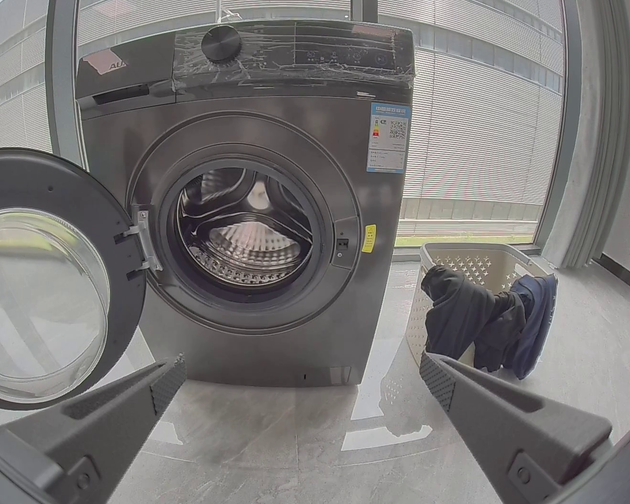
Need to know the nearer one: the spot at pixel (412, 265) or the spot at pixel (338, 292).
spot at pixel (338, 292)
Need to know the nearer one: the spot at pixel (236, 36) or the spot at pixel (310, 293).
spot at pixel (236, 36)
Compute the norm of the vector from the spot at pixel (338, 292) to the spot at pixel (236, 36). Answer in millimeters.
479
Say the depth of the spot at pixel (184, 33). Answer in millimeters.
263
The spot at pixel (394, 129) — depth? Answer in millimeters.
356
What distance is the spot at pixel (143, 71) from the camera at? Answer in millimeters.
274
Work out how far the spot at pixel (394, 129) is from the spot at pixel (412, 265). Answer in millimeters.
1072
